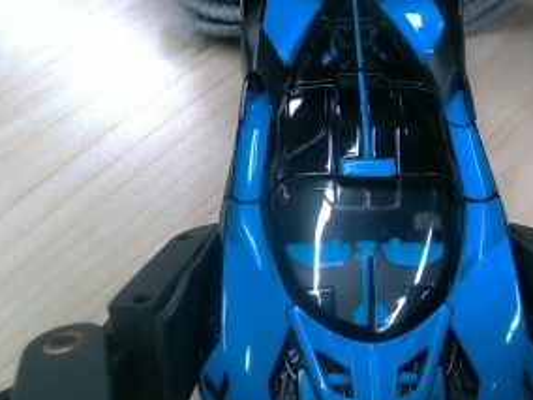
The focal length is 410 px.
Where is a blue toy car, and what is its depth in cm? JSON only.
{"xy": [372, 353], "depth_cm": 6.8}
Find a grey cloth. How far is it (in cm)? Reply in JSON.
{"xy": [220, 21], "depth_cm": 15.4}
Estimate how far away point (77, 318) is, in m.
0.105
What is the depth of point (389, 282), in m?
0.073
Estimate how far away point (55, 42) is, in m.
0.159
